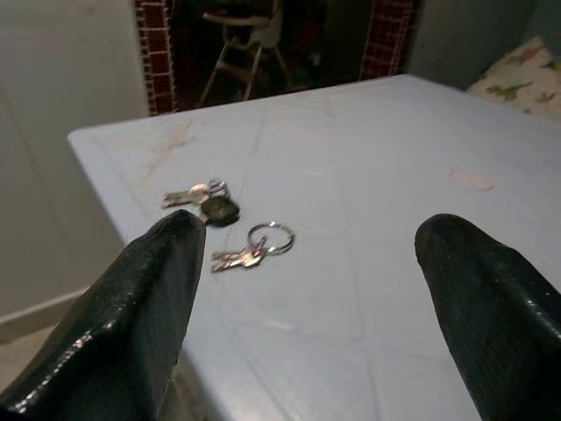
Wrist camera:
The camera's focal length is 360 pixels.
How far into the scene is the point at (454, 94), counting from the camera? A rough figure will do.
86 cm.
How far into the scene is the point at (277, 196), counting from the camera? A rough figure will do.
38 cm.
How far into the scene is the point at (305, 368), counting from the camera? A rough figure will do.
22 cm.
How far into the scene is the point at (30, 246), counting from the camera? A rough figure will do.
89 cm.
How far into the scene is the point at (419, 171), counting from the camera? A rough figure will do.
45 cm.
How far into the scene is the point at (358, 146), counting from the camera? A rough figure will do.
50 cm.
